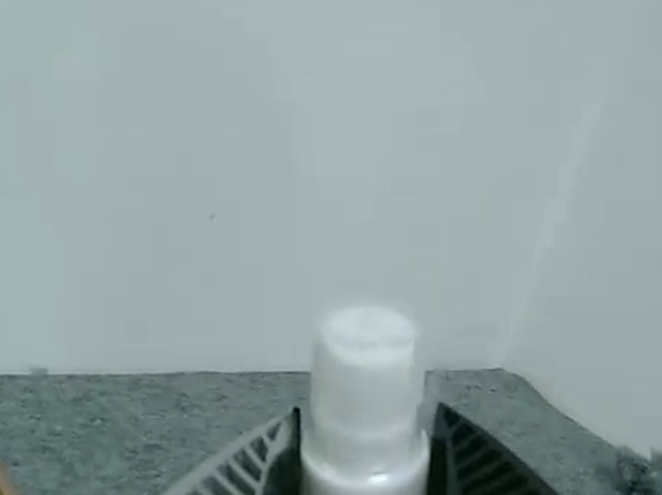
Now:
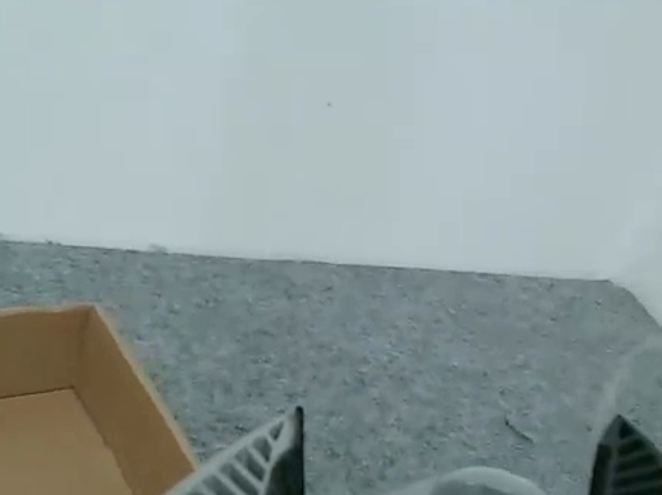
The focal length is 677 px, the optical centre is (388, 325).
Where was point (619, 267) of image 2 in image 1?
[509, 355]
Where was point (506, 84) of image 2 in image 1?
[381, 192]
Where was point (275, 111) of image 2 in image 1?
[157, 226]
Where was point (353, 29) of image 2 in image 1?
[230, 147]
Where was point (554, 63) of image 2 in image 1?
[423, 171]
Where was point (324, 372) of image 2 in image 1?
hidden
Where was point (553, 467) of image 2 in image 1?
out of view
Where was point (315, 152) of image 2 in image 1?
[201, 263]
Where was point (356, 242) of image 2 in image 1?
[250, 349]
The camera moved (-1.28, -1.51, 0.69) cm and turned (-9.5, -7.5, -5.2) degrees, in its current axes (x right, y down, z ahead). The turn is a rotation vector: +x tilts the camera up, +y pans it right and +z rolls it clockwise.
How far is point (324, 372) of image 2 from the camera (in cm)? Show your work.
In image 1: hidden, so can't triangulate
Depth by eye: about 51.6 cm
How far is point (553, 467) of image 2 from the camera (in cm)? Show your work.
In image 1: out of view, so can't triangulate
Depth by eye: about 51.3 cm
